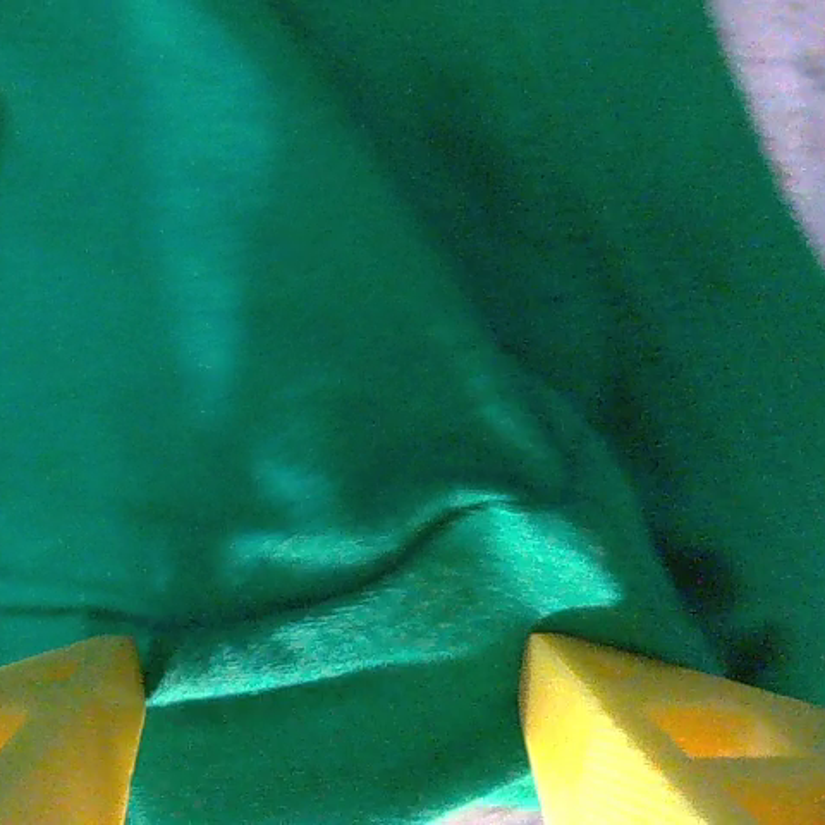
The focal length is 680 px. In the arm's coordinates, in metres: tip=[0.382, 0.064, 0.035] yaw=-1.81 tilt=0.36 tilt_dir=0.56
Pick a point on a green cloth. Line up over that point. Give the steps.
Green cloth: pixel (418, 336)
Where the gripper would land: (337, 655)
Gap right in the picture ≈ 0.010 m
Gap up in the picture ≈ 0.045 m
Picture right, in the arm's axes = (cos(yaw), sin(yaw)) = (cos(-1.81), sin(-1.81)) = (-0.237, -0.972)
Picture up, in the arm's axes = (-sin(yaw), cos(yaw)) = (0.972, -0.237)
Move = gap right × picture right + gap up × picture up = 0.010 × (-0.237, -0.972) + 0.045 × (0.972, -0.237) = (0.041, -0.020) m
Target = tip + move = (0.382, 0.064) + (0.041, -0.020) = (0.423, 0.044) m
Length of the move = √(0.041² + (-0.020)²) = 0.046 m
Lined up already (within 0.02 m)? 0.046 ≥ 0.02, so no
